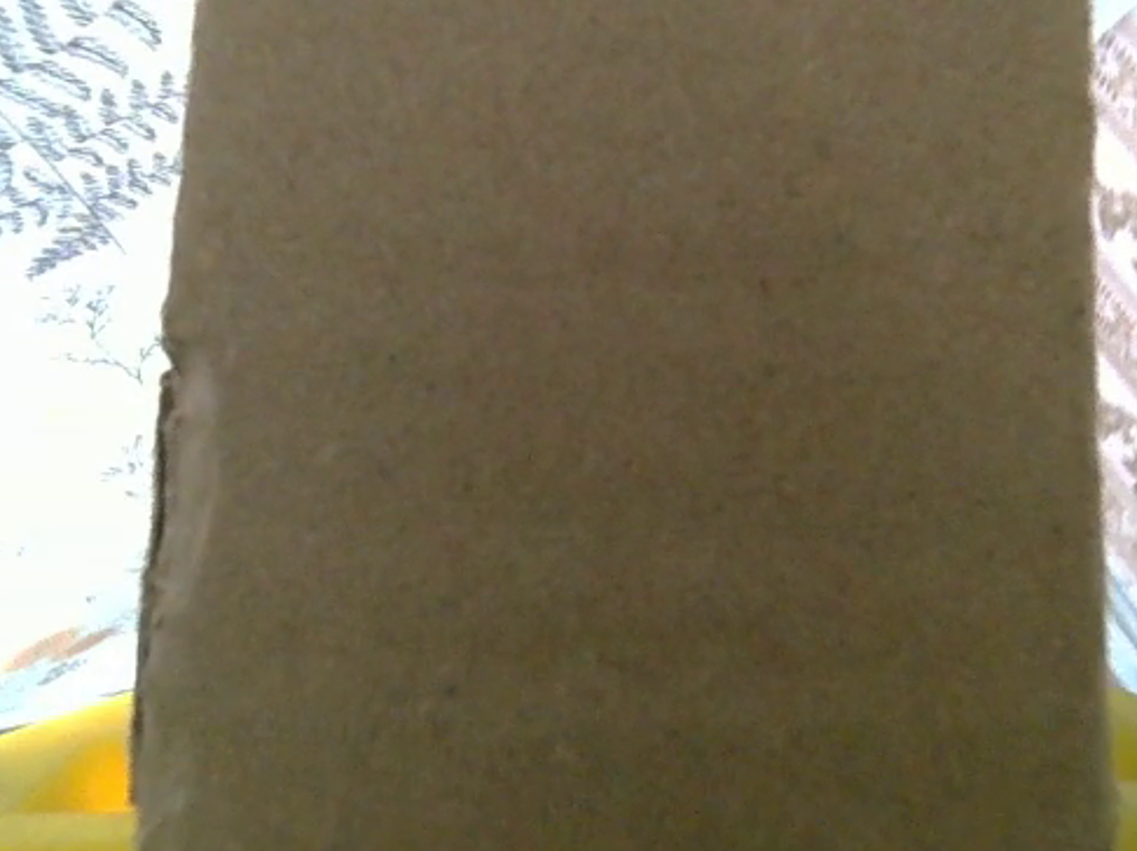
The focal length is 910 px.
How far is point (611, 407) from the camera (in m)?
0.051
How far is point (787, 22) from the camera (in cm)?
5.3
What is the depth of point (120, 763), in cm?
6.5
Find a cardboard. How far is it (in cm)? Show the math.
Position in the image: (628, 529)
Edges: (167, 331), (1089, 331)
Span in pixels = 1089 − 167 = 922 px
Real span ≈ 5.3 cm
Distance = focal length × real span ÷ span in pixels = 910 × 5.3 ÷ 922 = 5.2 cm
